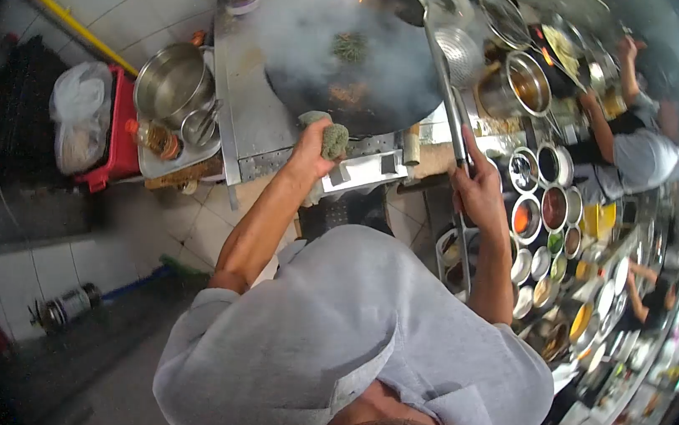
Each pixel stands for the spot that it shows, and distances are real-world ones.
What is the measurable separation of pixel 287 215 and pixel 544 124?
107.4 cm

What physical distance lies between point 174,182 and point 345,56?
661 millimetres

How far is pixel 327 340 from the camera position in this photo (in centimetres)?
21.5

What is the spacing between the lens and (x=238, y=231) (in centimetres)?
40.8

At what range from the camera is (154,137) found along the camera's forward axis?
21.41 inches

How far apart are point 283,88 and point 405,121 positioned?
28.4 cm

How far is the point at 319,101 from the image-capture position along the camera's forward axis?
563 millimetres

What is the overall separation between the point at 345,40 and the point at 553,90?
106.1 cm

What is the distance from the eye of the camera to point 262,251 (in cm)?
42.5

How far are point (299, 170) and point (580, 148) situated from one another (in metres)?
1.27

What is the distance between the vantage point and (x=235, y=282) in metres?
0.39

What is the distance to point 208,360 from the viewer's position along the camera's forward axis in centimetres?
18.0

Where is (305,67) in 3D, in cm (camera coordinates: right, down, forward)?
(-8.2, -34.2, 53.6)

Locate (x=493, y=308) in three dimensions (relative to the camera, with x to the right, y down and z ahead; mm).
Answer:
(261, 170, 361)

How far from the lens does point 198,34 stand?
2.932 feet

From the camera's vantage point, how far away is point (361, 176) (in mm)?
720

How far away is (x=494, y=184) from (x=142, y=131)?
808 mm

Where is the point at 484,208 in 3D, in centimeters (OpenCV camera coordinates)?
(20.7, -0.2, 32.6)
